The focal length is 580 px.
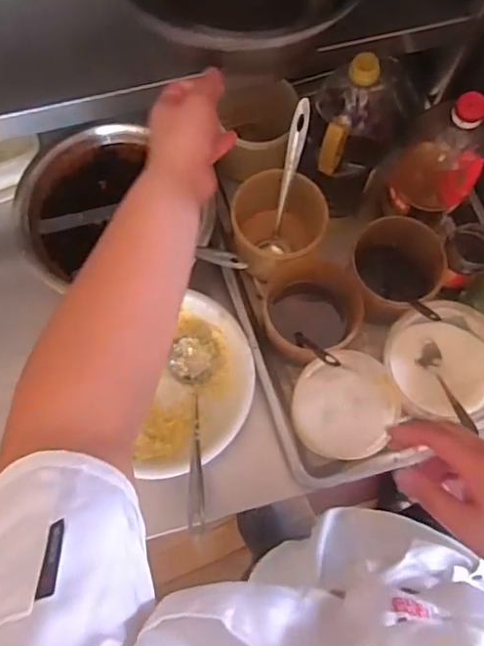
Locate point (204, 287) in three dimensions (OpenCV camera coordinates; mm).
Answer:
(-55, -52, 846)

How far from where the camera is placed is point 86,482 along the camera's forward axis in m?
0.360

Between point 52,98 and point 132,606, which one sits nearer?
point 132,606

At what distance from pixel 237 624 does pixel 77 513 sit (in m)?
0.106

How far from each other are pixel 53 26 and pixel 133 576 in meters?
0.748

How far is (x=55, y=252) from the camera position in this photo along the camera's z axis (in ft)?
2.690

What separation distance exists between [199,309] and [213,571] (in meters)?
0.941

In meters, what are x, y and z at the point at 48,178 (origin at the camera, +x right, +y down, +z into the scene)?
(-0.274, -0.205, 0.816)

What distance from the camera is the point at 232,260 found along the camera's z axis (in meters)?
0.746

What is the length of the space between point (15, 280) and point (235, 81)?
46.8 centimetres

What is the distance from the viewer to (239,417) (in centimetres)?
74.7

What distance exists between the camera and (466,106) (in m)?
0.624

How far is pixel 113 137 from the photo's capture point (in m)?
0.847

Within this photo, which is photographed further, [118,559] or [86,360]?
[86,360]

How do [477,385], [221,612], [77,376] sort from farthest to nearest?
[477,385], [77,376], [221,612]

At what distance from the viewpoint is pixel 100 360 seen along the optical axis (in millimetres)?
415

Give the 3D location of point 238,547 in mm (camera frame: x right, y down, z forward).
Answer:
(-8, 564, 1483)

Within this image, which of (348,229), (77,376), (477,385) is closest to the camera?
(77,376)

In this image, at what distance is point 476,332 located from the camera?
0.782 m

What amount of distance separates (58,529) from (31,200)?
1.931 ft

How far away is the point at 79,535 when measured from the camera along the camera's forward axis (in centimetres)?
32.2

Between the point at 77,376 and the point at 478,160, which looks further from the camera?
the point at 478,160

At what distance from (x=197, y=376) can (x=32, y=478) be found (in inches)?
17.65
